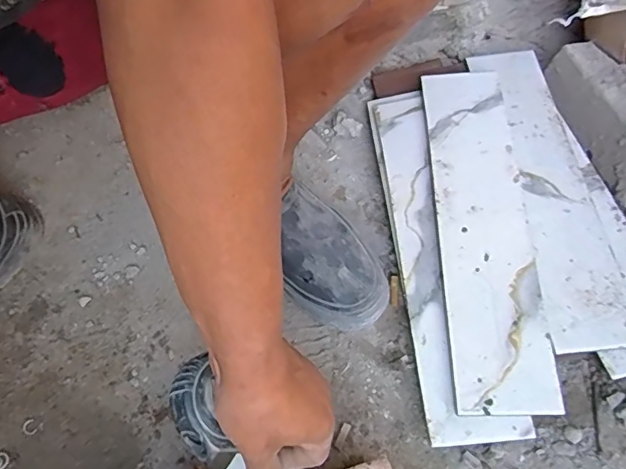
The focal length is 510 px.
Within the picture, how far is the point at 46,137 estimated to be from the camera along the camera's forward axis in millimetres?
638

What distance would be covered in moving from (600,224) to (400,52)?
345mm

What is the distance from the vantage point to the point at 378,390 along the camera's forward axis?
0.52 m

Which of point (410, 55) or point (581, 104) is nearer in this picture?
point (581, 104)

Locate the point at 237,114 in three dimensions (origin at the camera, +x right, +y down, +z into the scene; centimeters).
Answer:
(-3.7, -5.8, 24.7)

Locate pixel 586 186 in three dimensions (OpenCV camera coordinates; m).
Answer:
(0.307, -0.054, 0.571)

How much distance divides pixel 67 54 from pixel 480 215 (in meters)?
0.41

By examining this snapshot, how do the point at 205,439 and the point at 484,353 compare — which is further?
the point at 484,353

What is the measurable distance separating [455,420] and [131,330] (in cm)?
33.5

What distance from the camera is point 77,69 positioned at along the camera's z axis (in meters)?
0.39

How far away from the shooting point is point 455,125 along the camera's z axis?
59.0 centimetres

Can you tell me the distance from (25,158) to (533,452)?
653 mm

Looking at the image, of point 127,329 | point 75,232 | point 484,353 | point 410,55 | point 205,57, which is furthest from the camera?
point 410,55

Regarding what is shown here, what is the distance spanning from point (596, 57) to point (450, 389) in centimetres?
44.4

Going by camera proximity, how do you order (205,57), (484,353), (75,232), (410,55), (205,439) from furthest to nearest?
(410,55) → (75,232) → (484,353) → (205,439) → (205,57)

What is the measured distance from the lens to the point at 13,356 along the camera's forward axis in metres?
0.52

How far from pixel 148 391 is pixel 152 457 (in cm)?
6.2

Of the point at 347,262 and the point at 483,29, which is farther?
the point at 483,29

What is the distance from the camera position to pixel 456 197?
1.801 feet

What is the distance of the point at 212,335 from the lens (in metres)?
0.31

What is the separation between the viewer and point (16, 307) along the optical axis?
54.5 centimetres

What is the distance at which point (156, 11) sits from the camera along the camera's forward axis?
0.23m

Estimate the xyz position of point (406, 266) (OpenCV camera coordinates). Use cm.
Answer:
(10.0, 3.4, 54.3)
